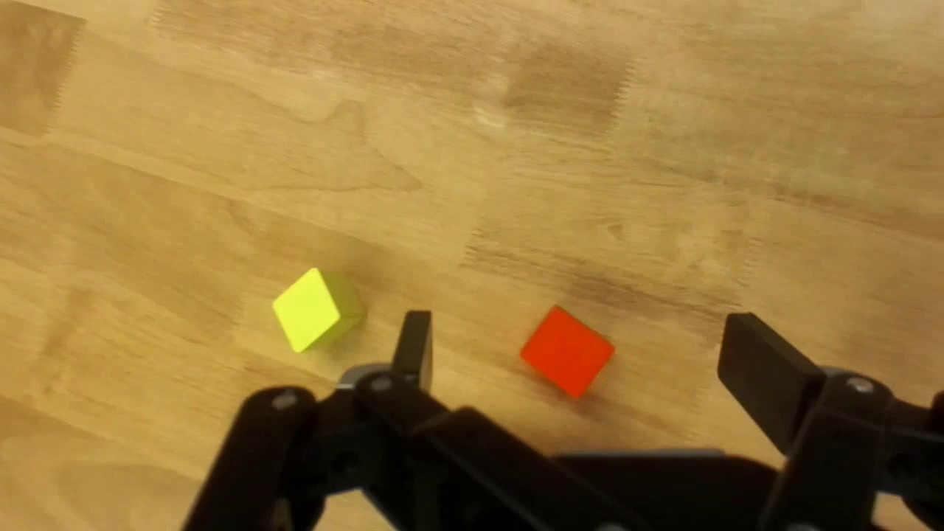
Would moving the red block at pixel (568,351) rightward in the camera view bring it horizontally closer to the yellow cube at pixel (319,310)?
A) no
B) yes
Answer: A
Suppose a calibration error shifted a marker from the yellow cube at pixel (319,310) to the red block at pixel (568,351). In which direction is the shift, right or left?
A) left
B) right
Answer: B
